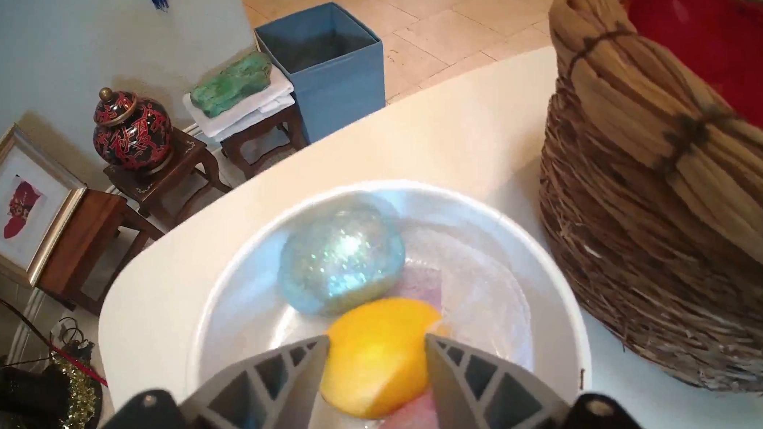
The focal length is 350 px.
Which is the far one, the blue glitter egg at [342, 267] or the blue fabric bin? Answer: the blue fabric bin
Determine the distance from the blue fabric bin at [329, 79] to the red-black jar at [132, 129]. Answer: 58.1 cm
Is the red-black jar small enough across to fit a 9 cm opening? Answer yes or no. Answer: no
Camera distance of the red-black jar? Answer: 81.8 cm
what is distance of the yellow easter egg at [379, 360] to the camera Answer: 11.4 cm
